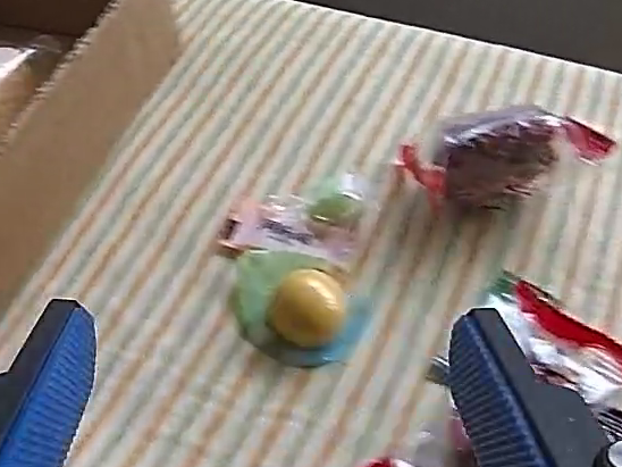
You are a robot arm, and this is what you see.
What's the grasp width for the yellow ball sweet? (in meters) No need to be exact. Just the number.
0.03
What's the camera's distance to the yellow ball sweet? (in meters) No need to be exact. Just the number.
0.23
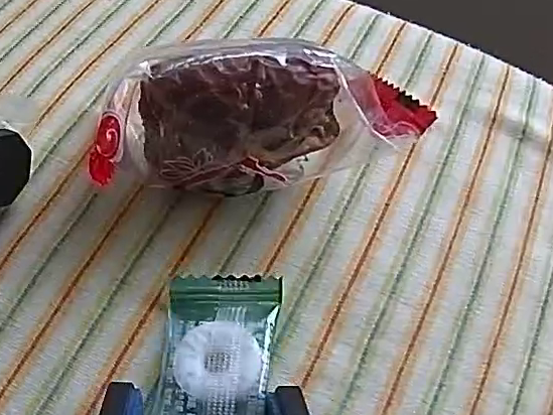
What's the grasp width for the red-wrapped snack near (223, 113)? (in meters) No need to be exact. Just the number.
0.03
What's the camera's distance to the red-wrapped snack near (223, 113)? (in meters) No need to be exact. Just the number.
0.13
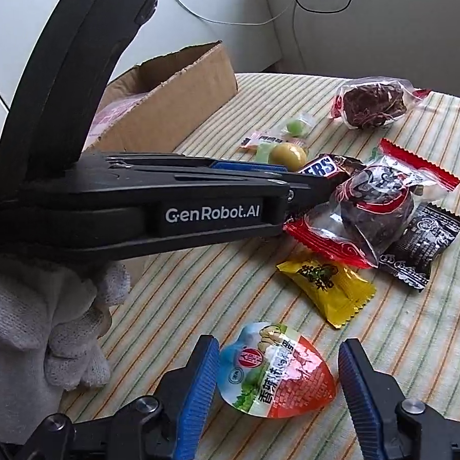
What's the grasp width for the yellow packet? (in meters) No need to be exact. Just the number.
0.02
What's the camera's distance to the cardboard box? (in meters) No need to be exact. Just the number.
0.23
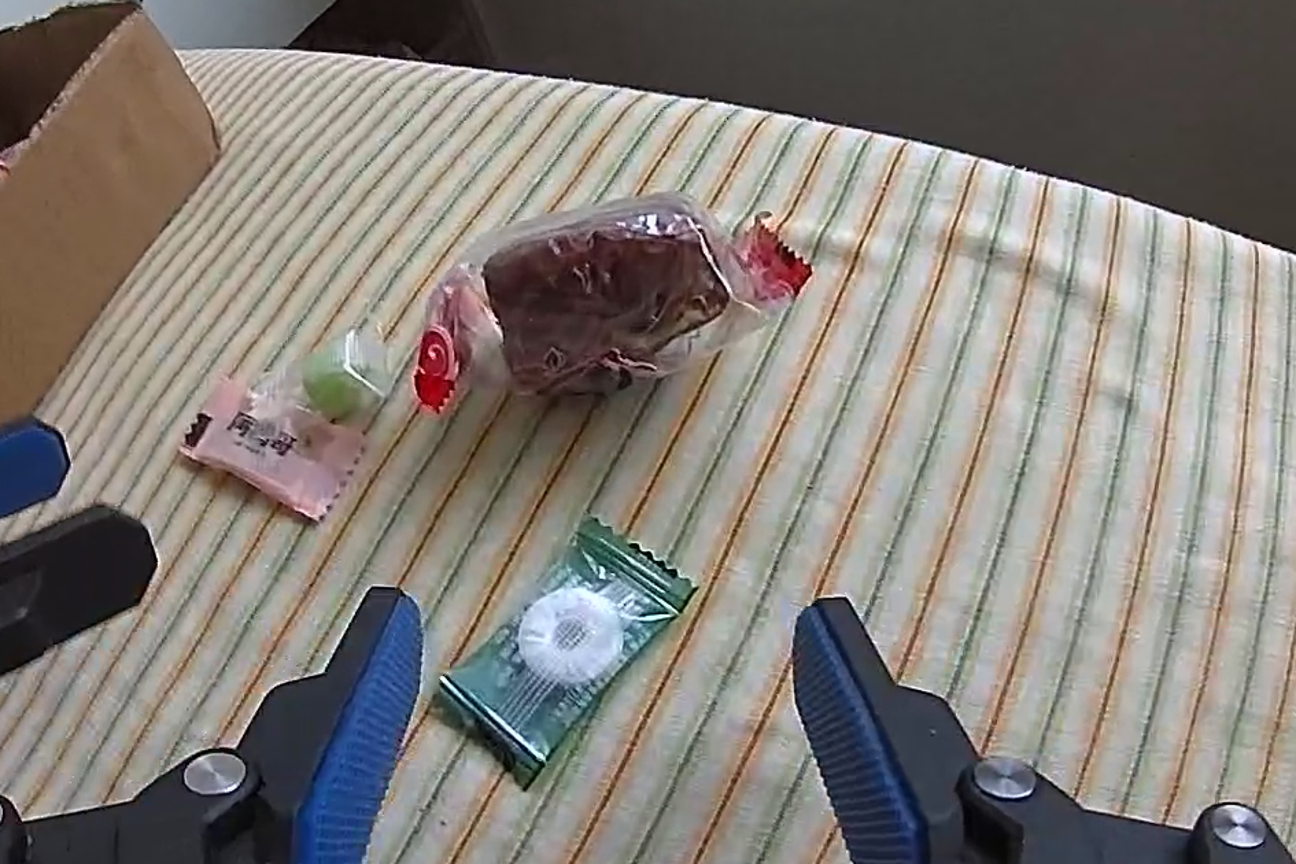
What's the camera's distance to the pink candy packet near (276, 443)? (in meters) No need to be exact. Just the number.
0.18
